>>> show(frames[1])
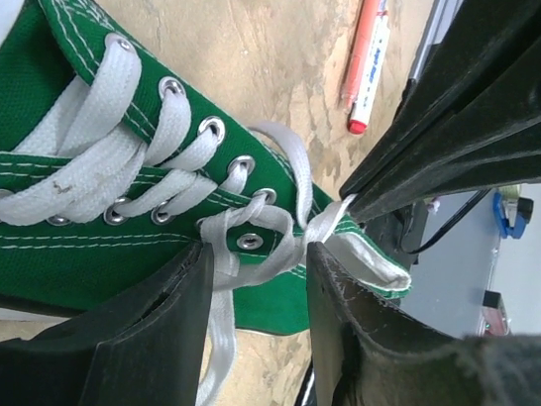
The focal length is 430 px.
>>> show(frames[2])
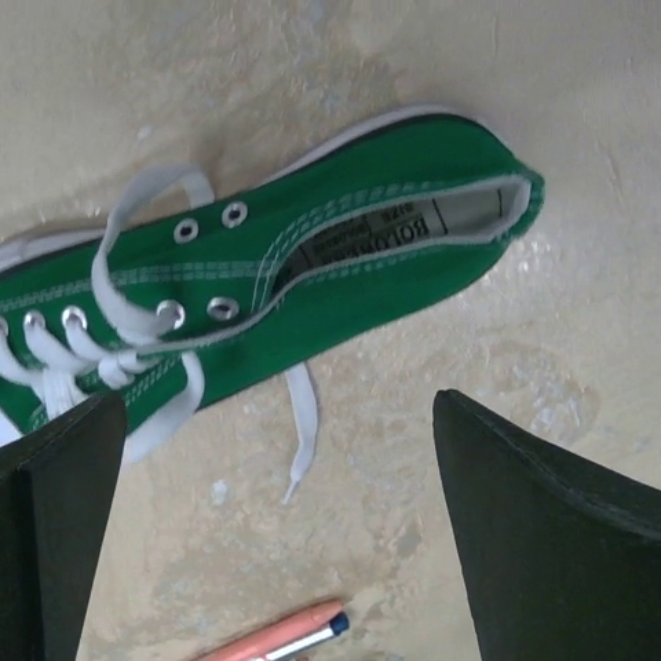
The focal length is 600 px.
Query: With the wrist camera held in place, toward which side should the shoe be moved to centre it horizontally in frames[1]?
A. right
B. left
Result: A.
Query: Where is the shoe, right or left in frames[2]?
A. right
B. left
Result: B.
